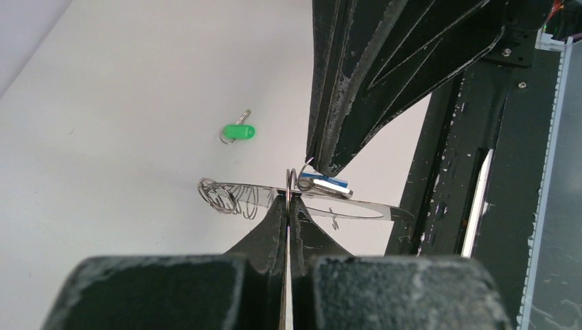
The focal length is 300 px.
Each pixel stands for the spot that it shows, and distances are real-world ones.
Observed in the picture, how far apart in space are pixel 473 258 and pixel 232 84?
41.5 centimetres

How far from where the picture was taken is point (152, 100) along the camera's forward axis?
48.6cm

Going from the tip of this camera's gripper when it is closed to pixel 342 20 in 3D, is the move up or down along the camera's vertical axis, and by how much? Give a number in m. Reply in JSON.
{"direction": "up", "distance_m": 0.059}

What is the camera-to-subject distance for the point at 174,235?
409 mm

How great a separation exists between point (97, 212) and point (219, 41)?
33.6cm

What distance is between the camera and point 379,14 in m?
0.074

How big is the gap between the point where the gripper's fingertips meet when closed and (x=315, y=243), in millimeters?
63

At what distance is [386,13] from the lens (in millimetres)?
73

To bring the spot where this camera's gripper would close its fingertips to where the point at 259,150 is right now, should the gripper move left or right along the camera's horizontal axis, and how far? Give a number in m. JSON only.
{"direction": "left", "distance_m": 0.047}

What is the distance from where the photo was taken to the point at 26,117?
50.8 centimetres

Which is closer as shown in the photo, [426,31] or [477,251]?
[426,31]

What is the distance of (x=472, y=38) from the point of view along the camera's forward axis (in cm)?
10.3

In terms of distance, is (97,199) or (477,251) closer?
(477,251)

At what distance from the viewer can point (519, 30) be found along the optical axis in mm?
429

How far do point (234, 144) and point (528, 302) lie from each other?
41.4cm

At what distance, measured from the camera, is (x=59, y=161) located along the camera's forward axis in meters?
0.472

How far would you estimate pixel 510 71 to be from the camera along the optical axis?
0.420 metres

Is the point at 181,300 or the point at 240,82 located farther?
the point at 240,82

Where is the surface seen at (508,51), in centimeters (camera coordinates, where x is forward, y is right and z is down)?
(42.1, 31.2, -16.5)

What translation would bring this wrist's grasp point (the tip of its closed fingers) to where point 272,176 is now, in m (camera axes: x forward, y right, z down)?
(0.268, -0.027, -0.004)

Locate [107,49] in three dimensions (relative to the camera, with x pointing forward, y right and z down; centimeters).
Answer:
(53.6, -34.0, -21.4)

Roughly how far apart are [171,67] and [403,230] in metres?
0.450

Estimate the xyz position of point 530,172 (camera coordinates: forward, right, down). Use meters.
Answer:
(0.371, 0.303, 0.008)

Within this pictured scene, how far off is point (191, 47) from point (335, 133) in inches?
19.44

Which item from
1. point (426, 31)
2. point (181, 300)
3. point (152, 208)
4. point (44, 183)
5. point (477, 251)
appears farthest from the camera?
point (44, 183)

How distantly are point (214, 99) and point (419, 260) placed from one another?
0.474 meters

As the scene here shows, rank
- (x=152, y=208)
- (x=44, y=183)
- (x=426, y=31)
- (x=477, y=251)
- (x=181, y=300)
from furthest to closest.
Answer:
(x=44, y=183), (x=152, y=208), (x=477, y=251), (x=426, y=31), (x=181, y=300)
